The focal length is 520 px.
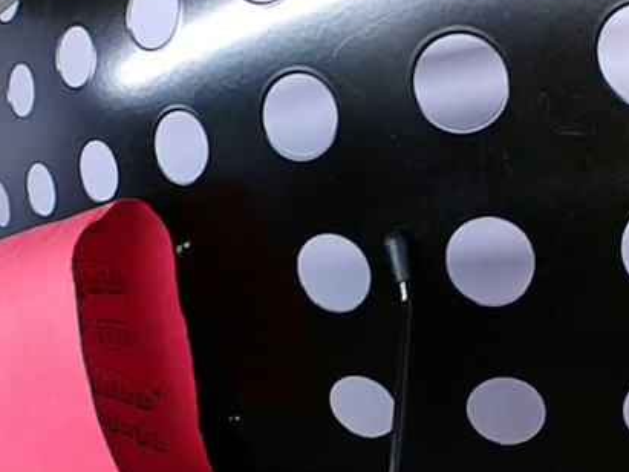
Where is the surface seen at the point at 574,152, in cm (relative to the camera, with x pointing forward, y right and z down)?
(10.5, 5.8, -1.9)

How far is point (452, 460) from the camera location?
0.142 metres

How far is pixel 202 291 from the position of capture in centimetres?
16.9

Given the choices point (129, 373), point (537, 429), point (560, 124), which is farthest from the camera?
point (129, 373)

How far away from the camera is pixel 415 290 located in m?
0.133

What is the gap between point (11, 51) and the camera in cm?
18.7

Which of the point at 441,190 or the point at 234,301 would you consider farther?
the point at 234,301

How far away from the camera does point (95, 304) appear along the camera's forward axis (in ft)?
0.629

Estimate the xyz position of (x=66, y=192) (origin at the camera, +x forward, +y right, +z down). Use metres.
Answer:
(0.191, -0.099, -0.017)

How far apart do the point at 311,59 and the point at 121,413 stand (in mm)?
164

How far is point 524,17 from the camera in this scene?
10.2 cm

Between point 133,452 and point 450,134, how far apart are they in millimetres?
187

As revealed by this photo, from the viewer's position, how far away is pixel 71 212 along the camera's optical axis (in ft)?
0.633

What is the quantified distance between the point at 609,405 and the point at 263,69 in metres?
0.129

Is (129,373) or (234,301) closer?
(234,301)

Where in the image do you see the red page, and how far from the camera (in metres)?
[22, 385], 0.139 metres

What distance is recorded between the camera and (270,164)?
0.143 meters

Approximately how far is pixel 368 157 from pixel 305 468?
112mm

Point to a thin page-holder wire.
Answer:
(395,400)
